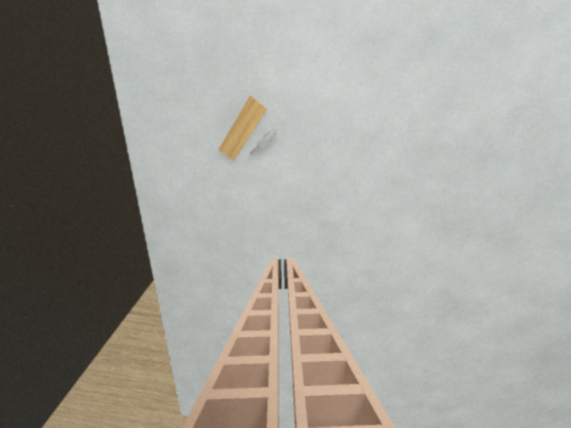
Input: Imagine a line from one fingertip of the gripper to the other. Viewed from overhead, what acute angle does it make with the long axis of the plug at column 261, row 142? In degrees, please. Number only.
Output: 41
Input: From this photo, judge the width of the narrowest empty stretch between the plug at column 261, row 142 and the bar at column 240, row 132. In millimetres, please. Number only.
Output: 10
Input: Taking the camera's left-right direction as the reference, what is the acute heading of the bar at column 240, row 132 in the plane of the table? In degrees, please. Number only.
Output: 54
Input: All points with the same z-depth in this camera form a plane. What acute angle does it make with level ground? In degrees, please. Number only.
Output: 30
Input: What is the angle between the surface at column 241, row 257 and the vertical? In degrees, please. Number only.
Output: 90
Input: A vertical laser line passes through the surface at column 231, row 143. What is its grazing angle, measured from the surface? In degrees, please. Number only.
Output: 90
